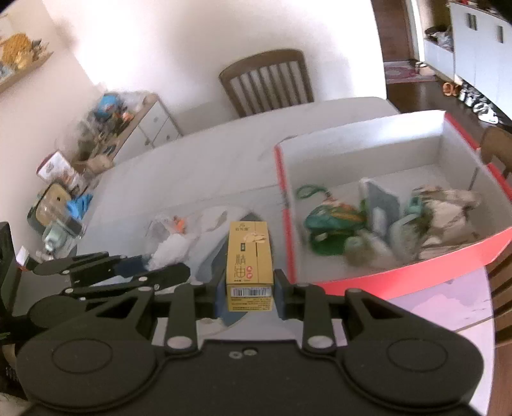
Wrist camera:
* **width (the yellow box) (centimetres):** 2.6
